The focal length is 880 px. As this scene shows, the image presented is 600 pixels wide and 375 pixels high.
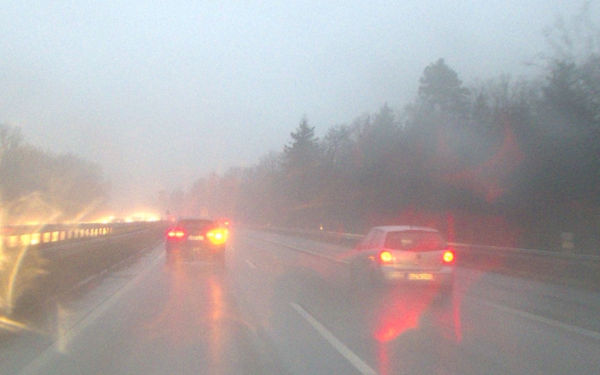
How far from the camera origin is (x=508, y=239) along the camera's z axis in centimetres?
1650

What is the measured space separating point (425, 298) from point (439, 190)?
1.93 meters

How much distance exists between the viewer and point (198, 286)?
25.6 m

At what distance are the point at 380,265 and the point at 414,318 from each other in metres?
1.12

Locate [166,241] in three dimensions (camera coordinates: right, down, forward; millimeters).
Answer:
(-3933, 1524, 25509)

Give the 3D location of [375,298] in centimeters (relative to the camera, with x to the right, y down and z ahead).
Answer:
(140, 196, 1638)

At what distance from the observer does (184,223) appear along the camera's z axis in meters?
25.7

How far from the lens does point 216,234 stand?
2582cm

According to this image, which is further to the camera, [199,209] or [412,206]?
[199,209]

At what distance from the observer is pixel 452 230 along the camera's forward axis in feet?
54.3

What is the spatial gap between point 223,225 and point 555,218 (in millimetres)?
9346

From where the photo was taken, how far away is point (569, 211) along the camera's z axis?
24607 mm

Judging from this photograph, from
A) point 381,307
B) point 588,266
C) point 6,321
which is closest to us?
point 6,321

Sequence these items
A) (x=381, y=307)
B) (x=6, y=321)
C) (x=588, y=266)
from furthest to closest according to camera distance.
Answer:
1. (x=588, y=266)
2. (x=381, y=307)
3. (x=6, y=321)

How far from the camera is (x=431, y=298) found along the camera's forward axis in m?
16.3

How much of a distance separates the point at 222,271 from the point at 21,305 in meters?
13.0

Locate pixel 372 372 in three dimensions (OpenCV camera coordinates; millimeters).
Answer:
(754, 1828, 9114)

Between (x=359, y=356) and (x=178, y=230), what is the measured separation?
16.2 metres

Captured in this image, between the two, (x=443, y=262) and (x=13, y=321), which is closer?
(x=13, y=321)

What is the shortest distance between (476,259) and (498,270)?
1.52 feet

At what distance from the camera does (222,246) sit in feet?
84.7

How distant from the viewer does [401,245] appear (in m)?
16.5
